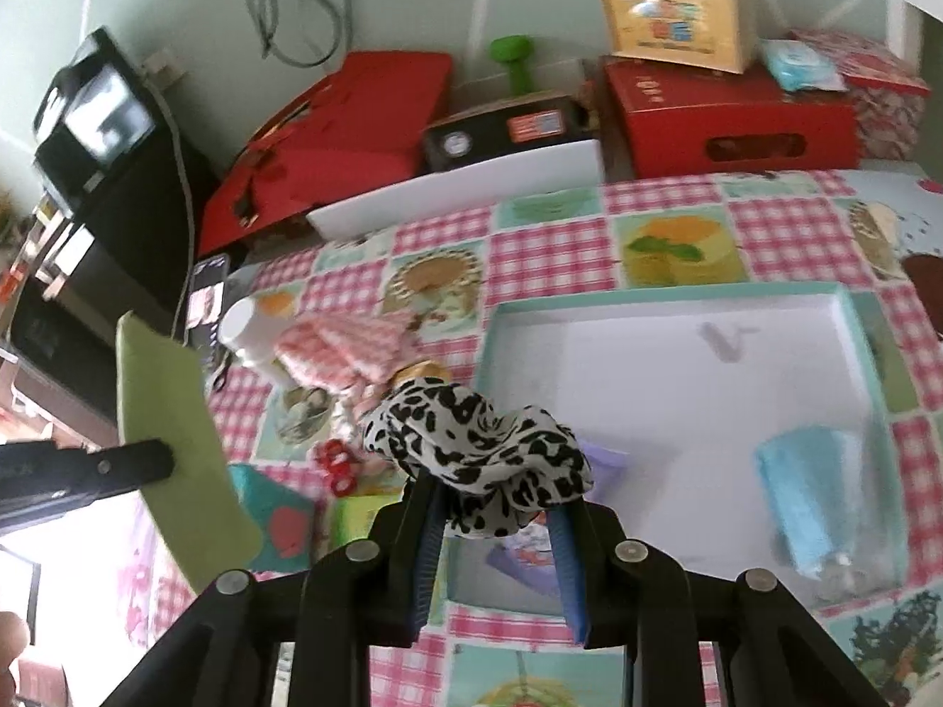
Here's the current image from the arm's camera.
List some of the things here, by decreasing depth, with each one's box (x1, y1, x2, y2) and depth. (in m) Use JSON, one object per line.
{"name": "smartphone", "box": [186, 253, 230, 372], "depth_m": 0.520}
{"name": "red cardboard box", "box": [198, 50, 452, 257], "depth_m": 0.500}
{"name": "red cardboard box", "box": [604, 58, 858, 178], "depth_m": 0.431}
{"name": "white bottle", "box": [218, 297, 297, 389], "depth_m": 0.355}
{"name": "white tray", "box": [476, 283, 908, 605], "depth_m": 0.291}
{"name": "purple packet", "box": [577, 437, 630, 503], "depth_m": 0.260}
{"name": "light blue cloth", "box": [754, 426, 862, 578], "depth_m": 0.203}

